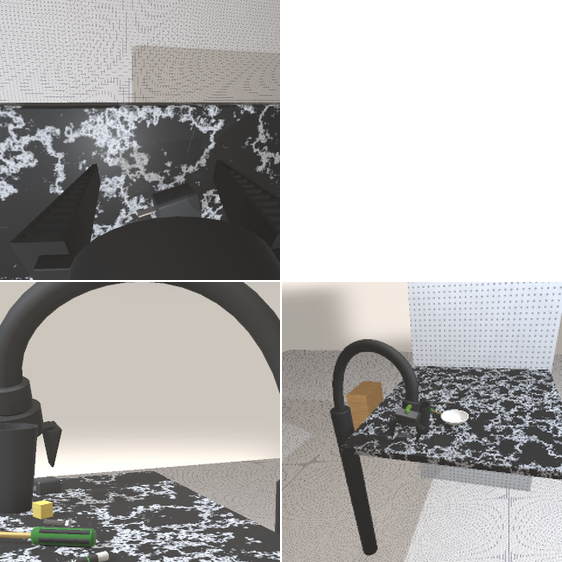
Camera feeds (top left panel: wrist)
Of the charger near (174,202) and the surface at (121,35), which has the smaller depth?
the charger near (174,202)
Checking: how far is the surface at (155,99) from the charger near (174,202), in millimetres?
994 mm
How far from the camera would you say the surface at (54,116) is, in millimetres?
138 mm
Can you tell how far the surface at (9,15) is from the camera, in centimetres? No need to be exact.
87 cm
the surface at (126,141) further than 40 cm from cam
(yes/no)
no
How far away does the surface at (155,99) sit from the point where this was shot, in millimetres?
1107 mm
